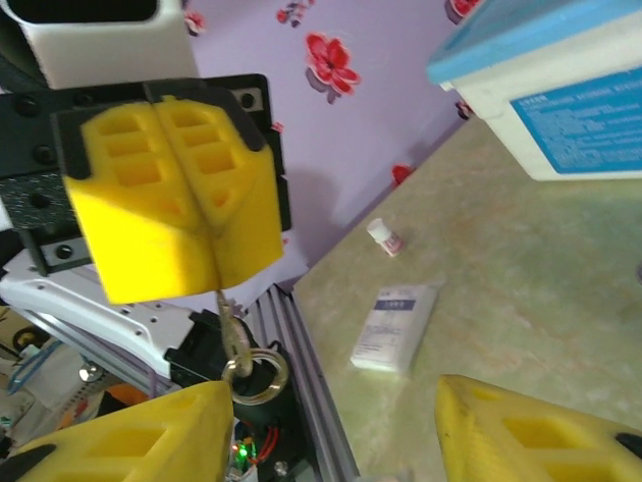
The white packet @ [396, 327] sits 15.9 in from the camera.
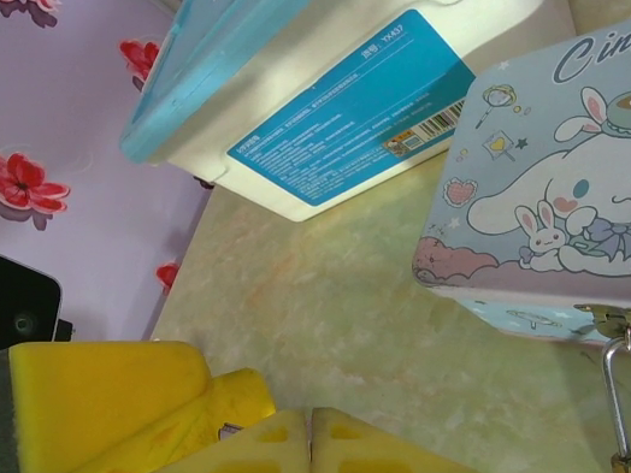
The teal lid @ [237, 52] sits 10.7 in from the camera.
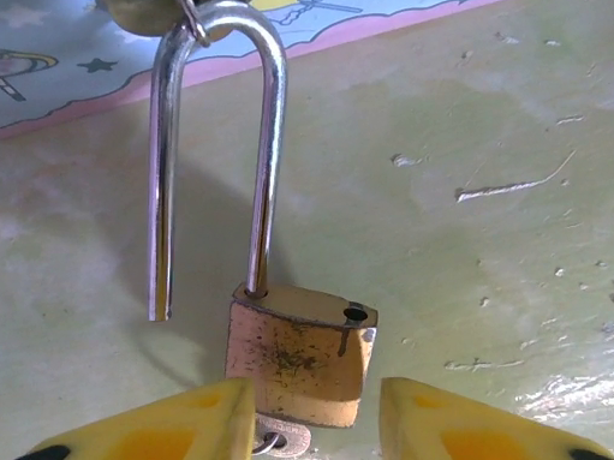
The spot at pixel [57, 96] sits 4.1 in from the camera.
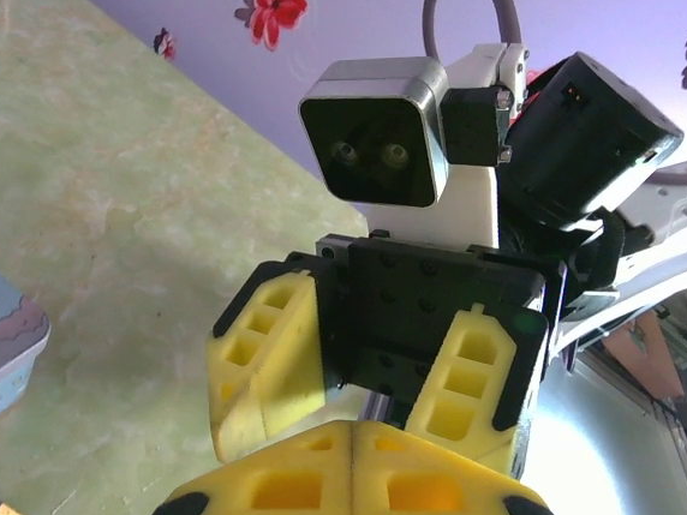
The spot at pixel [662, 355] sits 35.6 in from the camera.
